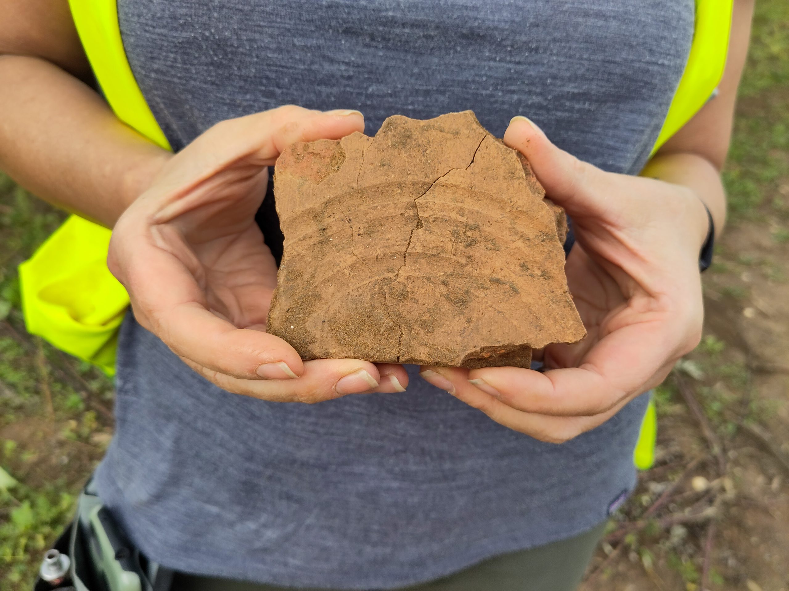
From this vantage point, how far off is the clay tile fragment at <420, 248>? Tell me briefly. Approximately 14.7 inches.
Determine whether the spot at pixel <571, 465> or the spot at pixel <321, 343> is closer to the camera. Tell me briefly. That would be the spot at pixel <321, 343>.
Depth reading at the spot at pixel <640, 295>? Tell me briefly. Approximately 15.9 inches.
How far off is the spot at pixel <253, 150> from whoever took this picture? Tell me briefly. That's 14.9 inches.
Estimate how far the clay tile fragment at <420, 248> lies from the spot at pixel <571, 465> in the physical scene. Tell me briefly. I get 6.7 inches.
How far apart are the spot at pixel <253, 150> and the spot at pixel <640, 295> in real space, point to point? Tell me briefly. Somewhere around 7.4 inches.
